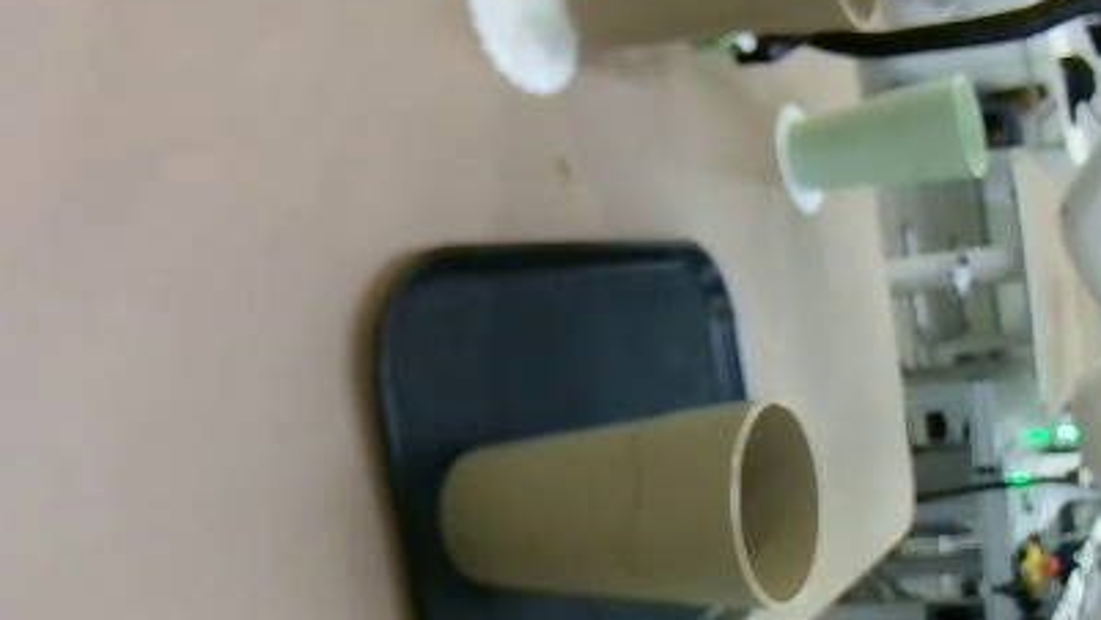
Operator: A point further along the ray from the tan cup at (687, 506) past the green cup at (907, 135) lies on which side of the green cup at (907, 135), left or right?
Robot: right
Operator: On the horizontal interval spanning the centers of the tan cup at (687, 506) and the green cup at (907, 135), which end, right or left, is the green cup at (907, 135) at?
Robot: right
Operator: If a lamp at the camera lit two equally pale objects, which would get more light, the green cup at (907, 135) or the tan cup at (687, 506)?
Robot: the tan cup
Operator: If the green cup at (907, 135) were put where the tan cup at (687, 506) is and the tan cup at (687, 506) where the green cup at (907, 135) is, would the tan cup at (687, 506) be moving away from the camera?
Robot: yes
